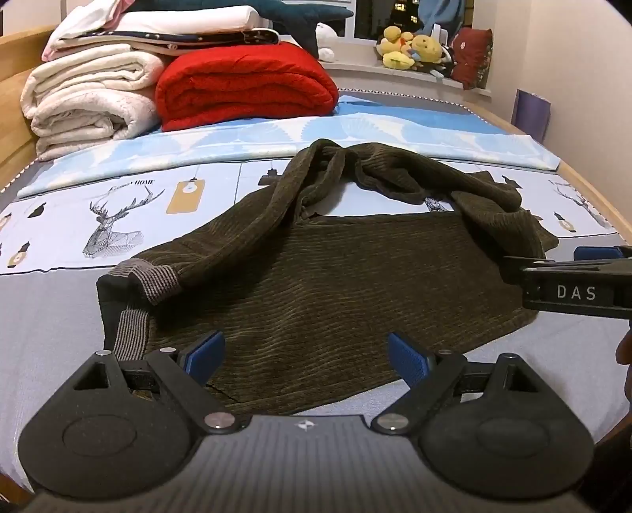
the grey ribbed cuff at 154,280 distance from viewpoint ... 261 mm.
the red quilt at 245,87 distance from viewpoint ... 735 mm.
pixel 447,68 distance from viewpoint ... 1228 mm.
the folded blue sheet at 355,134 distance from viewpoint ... 754 mm.
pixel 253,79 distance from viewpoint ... 720 mm.
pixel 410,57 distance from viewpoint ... 1162 mm.
